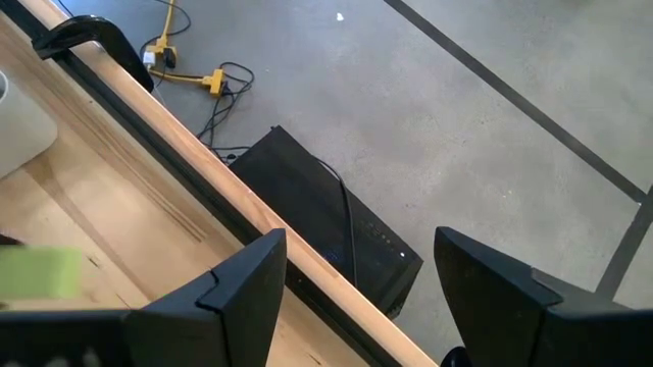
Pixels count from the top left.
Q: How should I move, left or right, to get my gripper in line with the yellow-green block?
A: Left
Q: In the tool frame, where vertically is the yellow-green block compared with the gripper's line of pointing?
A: 6.1 centimeters down
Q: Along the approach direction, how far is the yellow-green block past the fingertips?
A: ~7.0 centimeters
